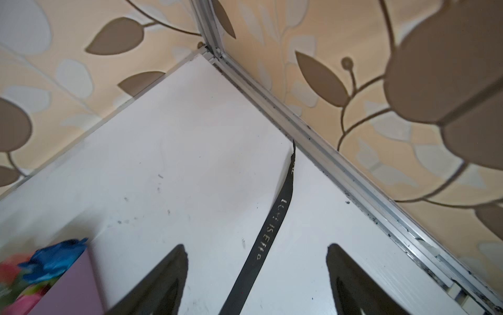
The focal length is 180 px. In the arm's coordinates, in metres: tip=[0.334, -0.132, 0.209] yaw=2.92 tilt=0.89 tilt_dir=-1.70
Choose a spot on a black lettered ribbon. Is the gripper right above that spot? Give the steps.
Black lettered ribbon: pixel (236, 299)
Going straight down, the gripper lands at: (270, 242)
Error right in the picture ≈ -0.051 m
Error up in the picture ≈ -0.069 m
Picture right, in the arm's axes = (cos(yaw), sin(yaw)) = (cos(2.92), sin(2.92)) = (-0.976, 0.220)
Picture up, in the arm's axes = (-sin(yaw), cos(yaw)) = (-0.220, -0.976)
Move = error right · picture right + error up · picture up = -0.051 · (-0.976, 0.220) + (-0.069) · (-0.220, -0.976) = (0.065, 0.056) m
Target = tip + move = (0.334, -0.132) + (0.065, 0.056) = (0.399, -0.076) m
Distance to move = √(0.065² + 0.056²) = 0.086 m
Lined up (within 0.02 m)? 0.086 ≥ 0.02, so no
